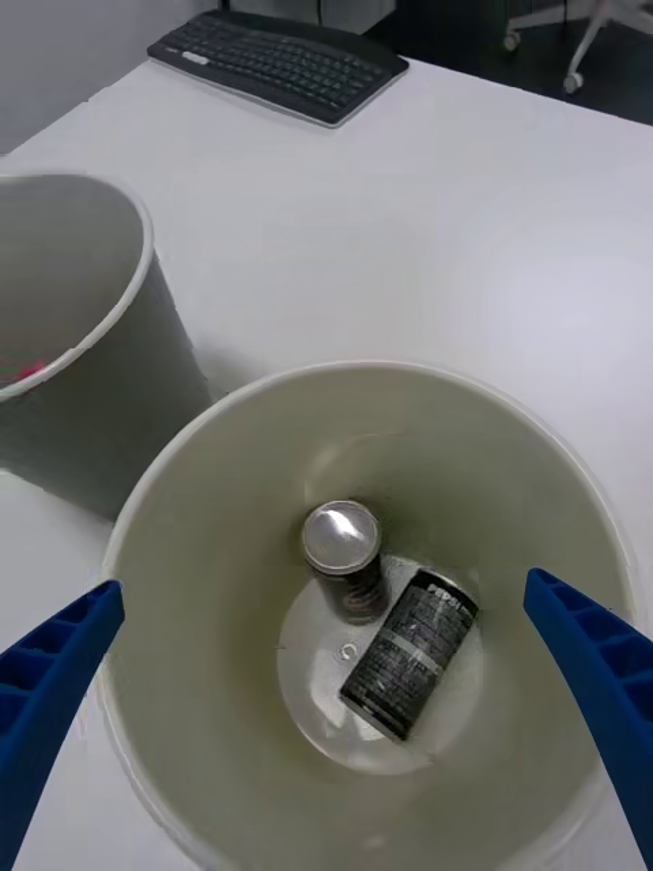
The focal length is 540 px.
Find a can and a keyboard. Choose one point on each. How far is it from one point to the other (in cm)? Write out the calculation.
Can: pixel (414, 648), depth ≈ 34.2 cm
Keyboard: pixel (329, 76), depth ≈ 76.7 cm
Offset across the image ≈ 66.2 cm
Depth offset = 76.7 - 34.2 = 42.5 cm
Straight-line distance = √(offset across the image² + depth offset²) = √(66.2² + 42.5²) = 78.7 cm
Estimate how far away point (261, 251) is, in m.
0.631
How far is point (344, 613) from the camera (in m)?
0.379
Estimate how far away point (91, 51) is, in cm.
149.5
